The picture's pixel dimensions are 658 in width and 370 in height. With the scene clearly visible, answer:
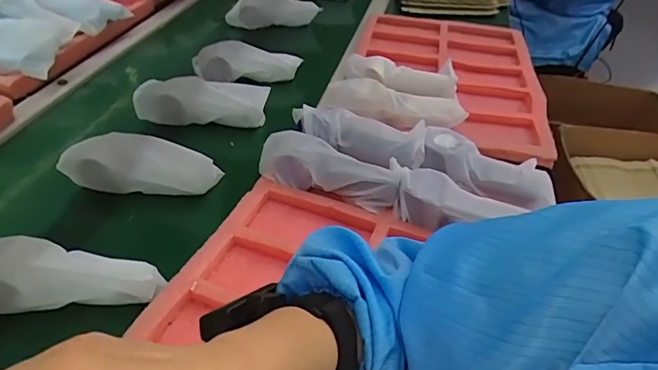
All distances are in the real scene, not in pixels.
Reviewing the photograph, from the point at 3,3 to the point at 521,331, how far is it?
35.39 inches

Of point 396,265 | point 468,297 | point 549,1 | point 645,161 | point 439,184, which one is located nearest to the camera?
point 468,297

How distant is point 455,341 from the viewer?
0.909 ft

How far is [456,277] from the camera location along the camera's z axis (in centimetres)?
30.0

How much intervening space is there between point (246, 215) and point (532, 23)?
3.986 ft

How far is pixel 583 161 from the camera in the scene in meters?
1.157

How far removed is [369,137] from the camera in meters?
0.581

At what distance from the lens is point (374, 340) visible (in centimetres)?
31.1

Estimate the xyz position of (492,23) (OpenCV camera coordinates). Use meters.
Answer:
(0.376, -0.373, 1.065)

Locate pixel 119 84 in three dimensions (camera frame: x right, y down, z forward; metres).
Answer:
(-0.442, -0.211, 0.976)

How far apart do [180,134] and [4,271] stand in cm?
32.7

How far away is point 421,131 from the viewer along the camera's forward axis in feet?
1.901

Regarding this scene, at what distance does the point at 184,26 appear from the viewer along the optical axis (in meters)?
1.135

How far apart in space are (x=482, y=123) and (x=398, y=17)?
40.0 centimetres

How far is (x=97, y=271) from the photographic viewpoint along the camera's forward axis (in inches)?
17.02

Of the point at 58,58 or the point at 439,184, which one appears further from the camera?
the point at 58,58

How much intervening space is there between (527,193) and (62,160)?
55.8 cm

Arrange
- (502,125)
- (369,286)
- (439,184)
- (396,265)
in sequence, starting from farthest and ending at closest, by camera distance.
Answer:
(502,125) > (439,184) > (396,265) > (369,286)

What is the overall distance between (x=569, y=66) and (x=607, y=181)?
0.429m

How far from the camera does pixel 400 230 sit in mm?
517

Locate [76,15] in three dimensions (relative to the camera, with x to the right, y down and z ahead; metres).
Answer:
(-0.449, -0.303, 0.825)

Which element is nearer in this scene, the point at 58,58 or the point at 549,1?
the point at 58,58

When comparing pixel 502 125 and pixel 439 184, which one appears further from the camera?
pixel 502 125
